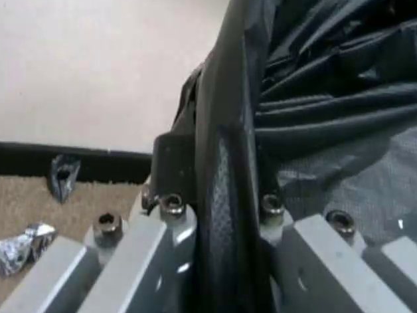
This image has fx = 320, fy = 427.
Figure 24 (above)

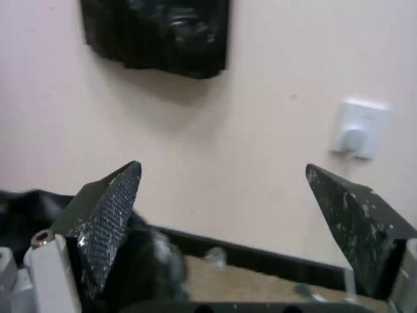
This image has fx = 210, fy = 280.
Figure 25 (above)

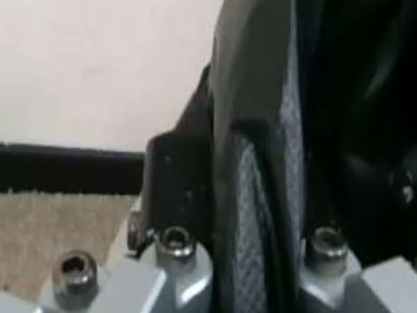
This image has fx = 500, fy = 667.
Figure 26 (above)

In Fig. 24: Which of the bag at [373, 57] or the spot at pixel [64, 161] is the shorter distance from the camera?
the bag at [373, 57]
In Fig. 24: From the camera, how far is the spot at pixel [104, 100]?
519 mm
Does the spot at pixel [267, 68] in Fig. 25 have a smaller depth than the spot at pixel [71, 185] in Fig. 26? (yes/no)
yes
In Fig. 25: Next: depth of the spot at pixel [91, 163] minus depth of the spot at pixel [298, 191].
79 mm
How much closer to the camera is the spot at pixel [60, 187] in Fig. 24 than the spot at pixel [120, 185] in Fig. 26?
122 mm
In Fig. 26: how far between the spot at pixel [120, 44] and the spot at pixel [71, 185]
168 mm
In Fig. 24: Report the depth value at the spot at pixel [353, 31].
200 mm
